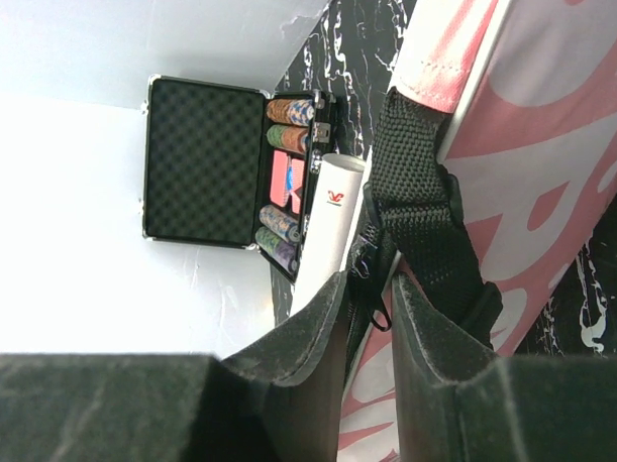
<question>Looking at this frame, how far are the fingertips from the black strap at [413, 215]? In cm, please. Round it. Don't use digits.</question>
<answer>three centimetres</answer>
<question>How far ahead along the tool axis is the white cylinder at [336, 192] from the TCP? In cm, please. Round it. Don't use digits.</question>
<answer>twenty-nine centimetres</answer>
<question>how far ahead of the gripper tips is the bag at [523, 103] along its axis
In cm, please. Round it. Don't use digits.</question>
<answer>five centimetres</answer>
<question>Looking at the gripper, is the bag at [523, 103] off to its left or its right?</question>
<answer>right</answer>
